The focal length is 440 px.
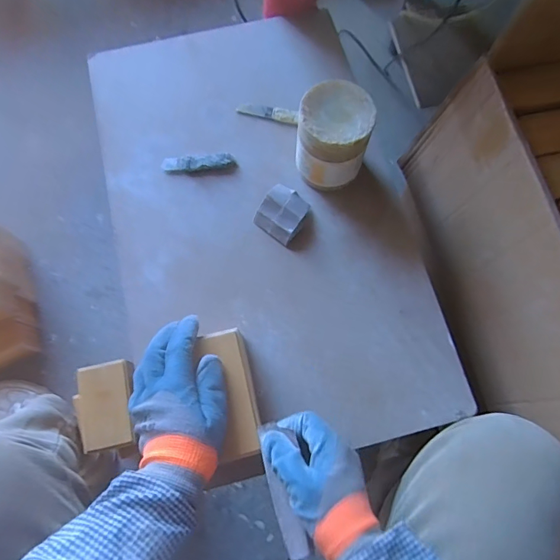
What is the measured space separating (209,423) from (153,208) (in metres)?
0.290

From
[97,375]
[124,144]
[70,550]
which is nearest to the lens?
[70,550]

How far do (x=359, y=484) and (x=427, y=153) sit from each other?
0.421 meters

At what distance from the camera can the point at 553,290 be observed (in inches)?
16.88

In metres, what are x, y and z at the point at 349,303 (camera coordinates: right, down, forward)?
(0.082, 0.027, 0.521)

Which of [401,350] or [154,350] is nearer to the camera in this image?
[154,350]

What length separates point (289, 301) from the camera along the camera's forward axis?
52.1cm

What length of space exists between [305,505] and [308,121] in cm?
37.6

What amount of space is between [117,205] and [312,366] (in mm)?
312

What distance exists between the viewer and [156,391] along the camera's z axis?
417 mm

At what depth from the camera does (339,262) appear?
1.768 ft

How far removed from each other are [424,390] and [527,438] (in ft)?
0.400

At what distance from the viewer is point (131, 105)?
585 millimetres

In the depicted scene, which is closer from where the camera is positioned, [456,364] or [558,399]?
[558,399]

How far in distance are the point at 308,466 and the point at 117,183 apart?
1.330 ft

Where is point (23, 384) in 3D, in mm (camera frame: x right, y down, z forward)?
(-484, 197, 835)

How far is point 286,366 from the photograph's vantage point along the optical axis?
49.9 cm

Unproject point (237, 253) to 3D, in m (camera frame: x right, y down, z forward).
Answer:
(-0.052, -0.033, 0.545)

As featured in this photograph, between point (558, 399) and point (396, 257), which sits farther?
point (396, 257)

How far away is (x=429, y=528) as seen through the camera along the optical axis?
39.9 cm

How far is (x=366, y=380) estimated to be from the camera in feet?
1.629

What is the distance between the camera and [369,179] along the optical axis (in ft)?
1.932

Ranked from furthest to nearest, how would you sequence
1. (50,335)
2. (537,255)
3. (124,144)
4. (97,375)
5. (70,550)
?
(50,335) > (97,375) > (124,144) > (537,255) > (70,550)
